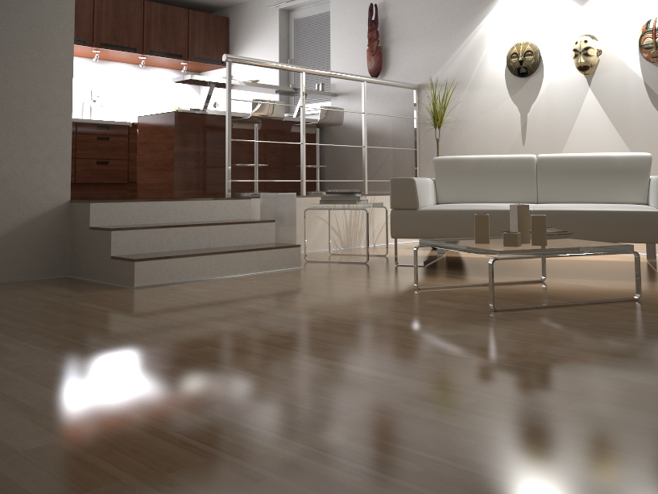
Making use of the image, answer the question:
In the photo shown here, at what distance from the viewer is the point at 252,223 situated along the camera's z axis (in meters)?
4.64

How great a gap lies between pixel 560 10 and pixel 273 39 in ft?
11.8

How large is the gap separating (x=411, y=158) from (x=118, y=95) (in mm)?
3776

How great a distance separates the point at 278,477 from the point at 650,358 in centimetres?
138

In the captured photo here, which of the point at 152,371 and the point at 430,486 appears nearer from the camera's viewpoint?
the point at 430,486

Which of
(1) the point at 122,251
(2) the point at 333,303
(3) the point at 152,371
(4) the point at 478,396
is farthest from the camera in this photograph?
(1) the point at 122,251

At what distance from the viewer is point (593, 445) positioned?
5.00 feet

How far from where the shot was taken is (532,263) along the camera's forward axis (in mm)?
4807

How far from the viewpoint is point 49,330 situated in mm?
2683

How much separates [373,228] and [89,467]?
4959mm

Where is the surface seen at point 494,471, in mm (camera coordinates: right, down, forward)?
(306, 406, 1397)

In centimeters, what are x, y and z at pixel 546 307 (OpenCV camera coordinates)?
(93, 25, 313)

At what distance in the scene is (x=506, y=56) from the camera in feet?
19.5

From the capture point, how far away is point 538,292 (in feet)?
11.6

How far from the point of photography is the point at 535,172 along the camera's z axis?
16.0 feet

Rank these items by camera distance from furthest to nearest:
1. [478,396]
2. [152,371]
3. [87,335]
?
[87,335]
[152,371]
[478,396]

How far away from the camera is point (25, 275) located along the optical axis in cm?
410

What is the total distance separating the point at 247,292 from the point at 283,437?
2.07m

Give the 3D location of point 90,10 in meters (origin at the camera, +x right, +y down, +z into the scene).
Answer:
(-2.58, -2.53, 7.28)

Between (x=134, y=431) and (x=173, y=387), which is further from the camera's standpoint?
(x=173, y=387)

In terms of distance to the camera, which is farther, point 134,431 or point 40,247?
point 40,247

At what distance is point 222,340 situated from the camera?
2.51 metres

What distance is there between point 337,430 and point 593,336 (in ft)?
4.27
